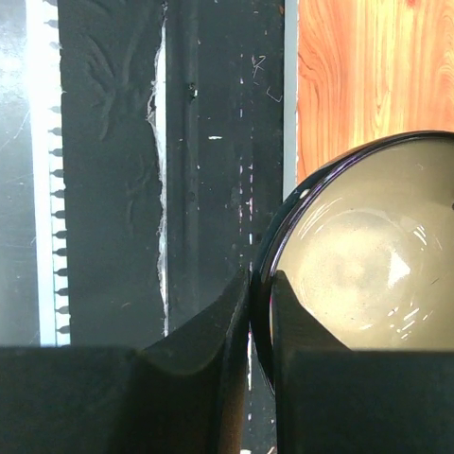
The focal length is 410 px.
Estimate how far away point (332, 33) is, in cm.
30.0
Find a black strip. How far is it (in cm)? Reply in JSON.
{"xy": [108, 28], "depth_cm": 21.9}
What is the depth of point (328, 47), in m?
0.300
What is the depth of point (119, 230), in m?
0.232
